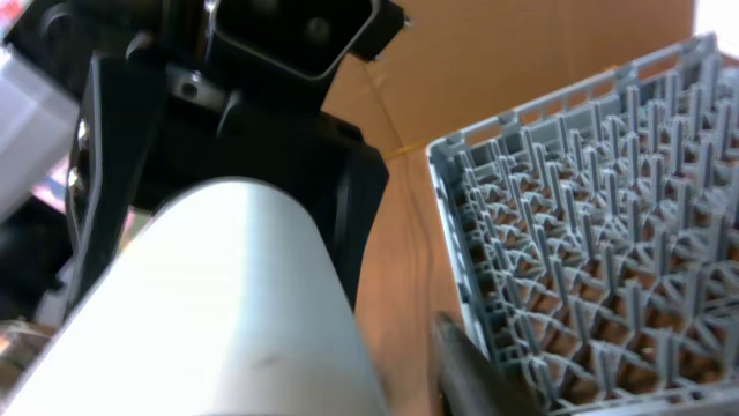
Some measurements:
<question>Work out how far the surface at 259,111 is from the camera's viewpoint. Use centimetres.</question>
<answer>14.1 centimeters</answer>
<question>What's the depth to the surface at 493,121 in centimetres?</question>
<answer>64.5 centimeters</answer>
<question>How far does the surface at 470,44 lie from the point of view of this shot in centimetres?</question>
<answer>74.1 centimeters</answer>
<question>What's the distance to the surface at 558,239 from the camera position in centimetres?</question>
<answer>51.2 centimeters</answer>
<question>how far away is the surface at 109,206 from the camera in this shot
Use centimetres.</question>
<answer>10.0 centimeters</answer>
